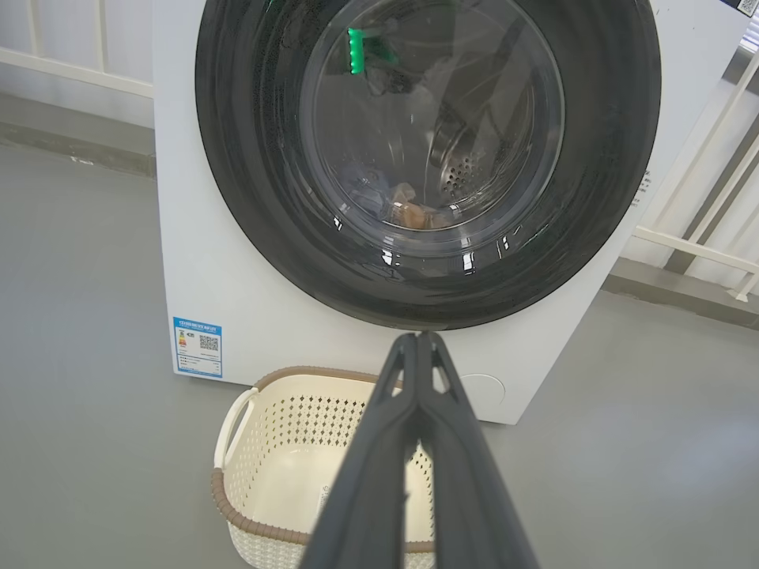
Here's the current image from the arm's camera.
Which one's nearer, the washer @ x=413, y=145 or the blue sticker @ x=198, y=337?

washer

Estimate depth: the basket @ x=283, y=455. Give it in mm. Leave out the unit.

516

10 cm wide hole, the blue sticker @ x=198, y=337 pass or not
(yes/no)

yes

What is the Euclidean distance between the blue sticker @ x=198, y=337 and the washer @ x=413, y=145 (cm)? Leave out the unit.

38.6

